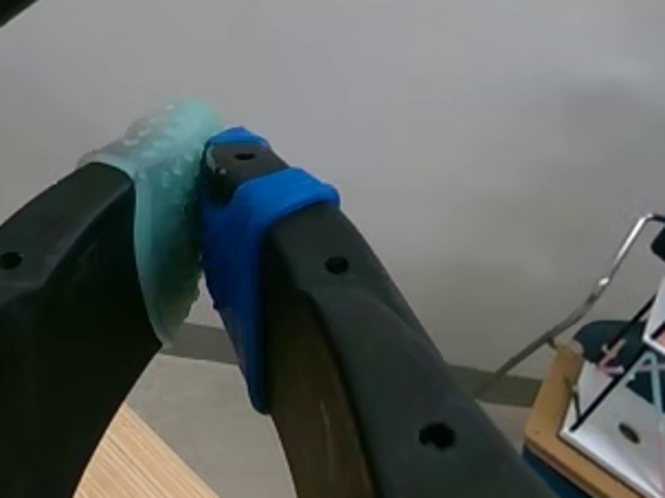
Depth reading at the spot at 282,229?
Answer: about 97 mm
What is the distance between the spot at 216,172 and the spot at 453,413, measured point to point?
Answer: about 52 mm
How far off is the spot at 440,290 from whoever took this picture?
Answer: about 1446 mm
